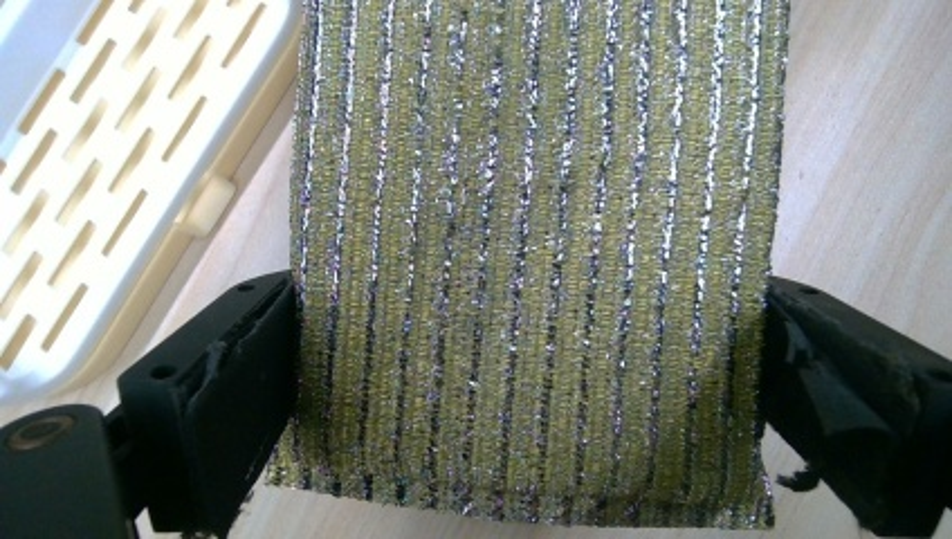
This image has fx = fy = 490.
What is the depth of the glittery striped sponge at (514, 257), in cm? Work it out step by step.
Physical size ~ 7.7 cm
Opposite edges: (292, 250), (768, 265)
Size in pixels = sqrt((768 - 292)**2 + (265 - 250)**2) = 476 px
Depth = focal length * physical size / size in pixels = 490 * 7.7 / 476 = 7.9 cm
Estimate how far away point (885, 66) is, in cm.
14.0
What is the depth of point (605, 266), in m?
0.077
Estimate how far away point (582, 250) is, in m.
0.078
